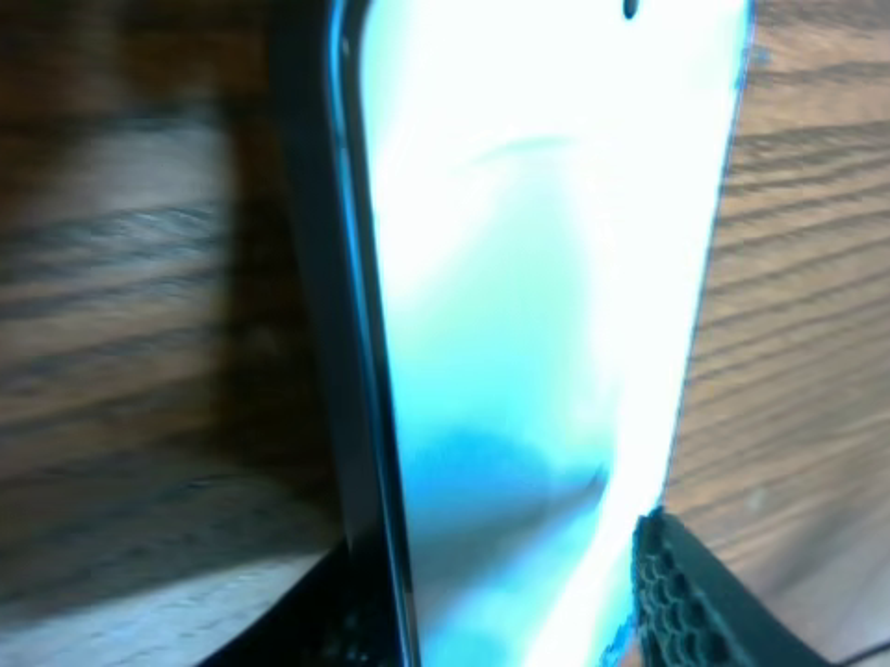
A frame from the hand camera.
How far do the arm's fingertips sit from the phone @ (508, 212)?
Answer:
53 millimetres
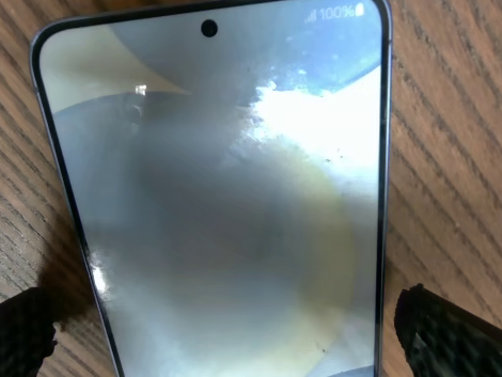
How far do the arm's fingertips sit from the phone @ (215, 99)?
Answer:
55 millimetres
